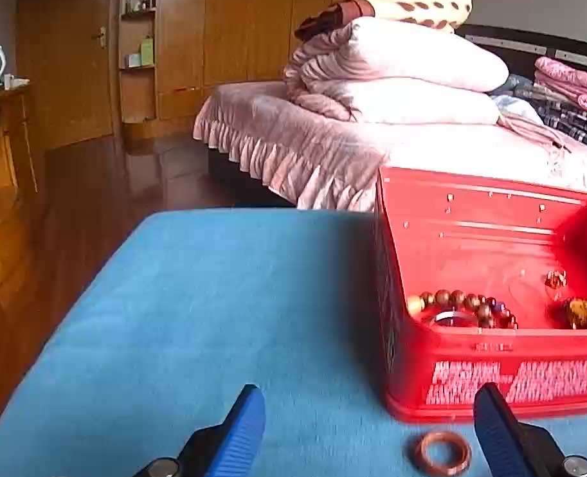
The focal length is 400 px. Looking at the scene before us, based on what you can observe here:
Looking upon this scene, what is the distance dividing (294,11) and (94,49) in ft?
5.96

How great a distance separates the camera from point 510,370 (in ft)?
0.52

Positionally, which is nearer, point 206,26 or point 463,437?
point 463,437

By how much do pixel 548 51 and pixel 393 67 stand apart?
77.94 inches

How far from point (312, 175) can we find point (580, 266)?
850 mm

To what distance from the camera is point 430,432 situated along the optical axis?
0.17m

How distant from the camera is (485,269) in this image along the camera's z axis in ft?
1.04

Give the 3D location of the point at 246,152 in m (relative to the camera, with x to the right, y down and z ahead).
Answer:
(-0.198, -0.351, 1.590)

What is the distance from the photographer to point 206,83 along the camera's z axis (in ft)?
10.21

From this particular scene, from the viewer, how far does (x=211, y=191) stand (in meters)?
2.07

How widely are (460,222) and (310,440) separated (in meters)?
0.27

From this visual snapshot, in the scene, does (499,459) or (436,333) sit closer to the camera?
(499,459)

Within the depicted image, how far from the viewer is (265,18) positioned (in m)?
3.03

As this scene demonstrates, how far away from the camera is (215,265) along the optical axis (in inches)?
13.11

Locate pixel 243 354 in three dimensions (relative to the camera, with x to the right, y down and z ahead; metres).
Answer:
(-0.032, 0.071, 0.239)

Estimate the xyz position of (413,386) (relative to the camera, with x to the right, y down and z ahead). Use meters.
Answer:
(0.056, 0.071, 0.174)

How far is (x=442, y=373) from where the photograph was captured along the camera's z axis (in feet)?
0.54

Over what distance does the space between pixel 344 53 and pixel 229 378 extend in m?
1.01

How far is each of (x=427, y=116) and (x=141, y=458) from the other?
3.870 feet

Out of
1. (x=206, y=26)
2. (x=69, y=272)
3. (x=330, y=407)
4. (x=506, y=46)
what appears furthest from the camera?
(x=206, y=26)

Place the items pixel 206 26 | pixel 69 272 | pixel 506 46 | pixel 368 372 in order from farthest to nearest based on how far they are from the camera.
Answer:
pixel 206 26, pixel 506 46, pixel 69 272, pixel 368 372

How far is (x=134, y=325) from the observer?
0.27 meters
